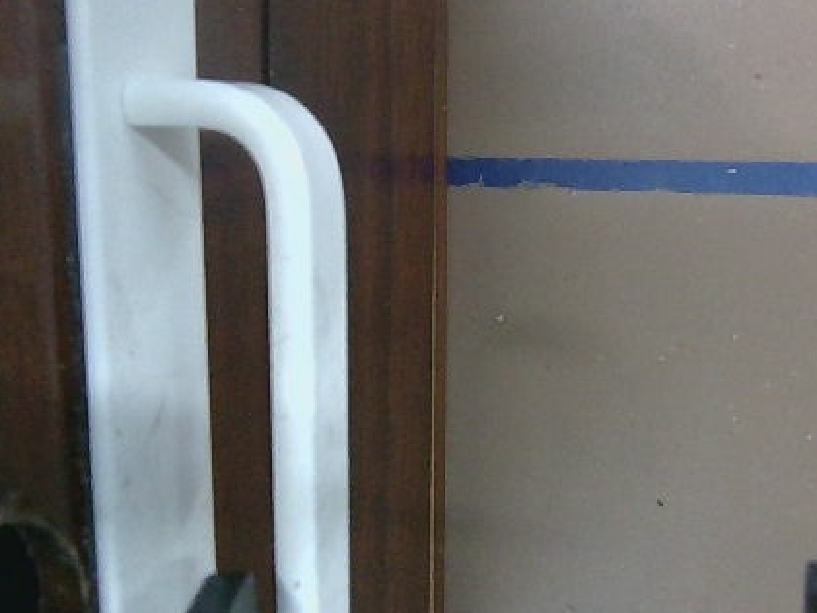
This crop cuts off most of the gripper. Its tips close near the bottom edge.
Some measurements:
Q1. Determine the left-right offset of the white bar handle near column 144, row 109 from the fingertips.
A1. Left by 58mm.

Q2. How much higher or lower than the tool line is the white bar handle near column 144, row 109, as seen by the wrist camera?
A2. Up by 82mm.

